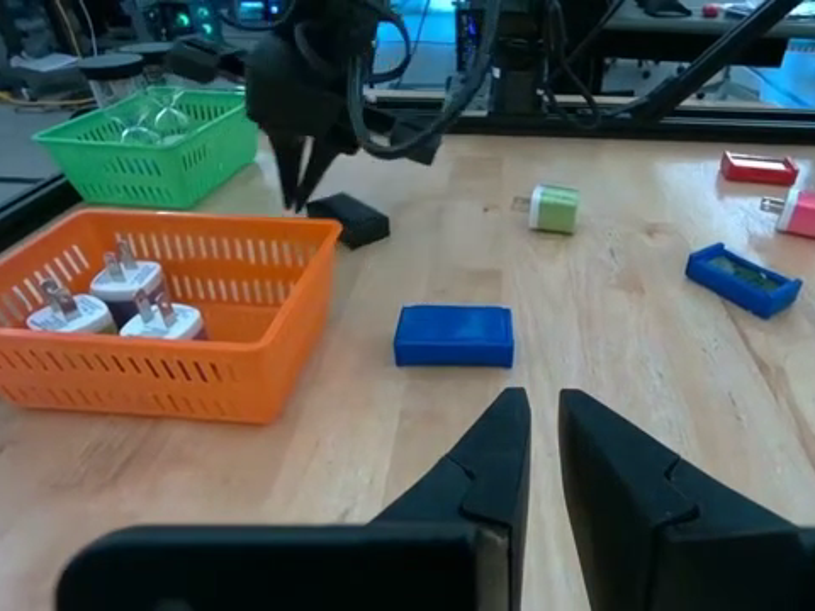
[INFO] depth at the orange tray at (250,263): 309 millimeters
[INFO] the blue block at (457,336) horizontal offset from tool tip: 28 millimeters left
[INFO] L/R of the orange tray at (250,263) w.r.t. gripper: left
[INFO] the blue block at (457,336) along-axis offset from the fingertips: 167 millimeters
